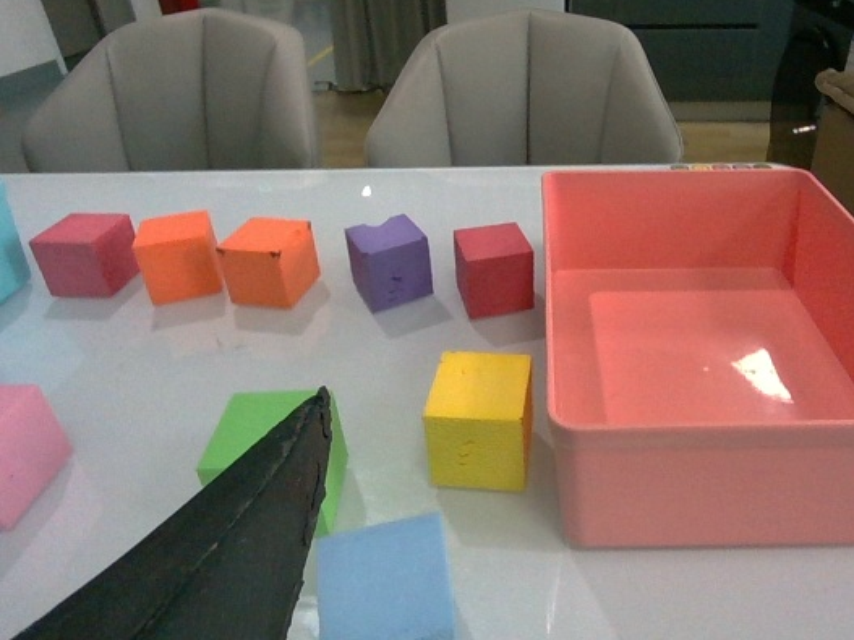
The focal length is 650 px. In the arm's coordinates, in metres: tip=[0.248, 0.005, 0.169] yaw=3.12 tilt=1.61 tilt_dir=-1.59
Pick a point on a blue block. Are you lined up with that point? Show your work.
Blue block: at (383, 574)
Where the gripper would land, going straight down: below the picture
Offset right in the picture ≈ -0.076 m
Offset up in the picture ≈ 0.111 m
Picture right, in the arm's axes = (cos(yaw), sin(yaw)) = (cos(3.12), sin(3.12)) = (-1.000, 0.022)
Picture up, in the arm's axes = (-sin(yaw), cos(yaw)) = (-0.022, -1.000)
Move = offset right × picture right + offset up × picture up = -0.076 × (-1.000, 0.022) + 0.111 × (-0.022, -1.000) = (0.074, -0.113) m
New position = tip + move = (0.248, 0.005) + (0.074, -0.113) = (0.322, -0.108) m
Length of the move = √(0.074² + (-0.113)²) = 0.135 m
Lined up (within 0.02 m)? 0.135 ≥ 0.02, so no
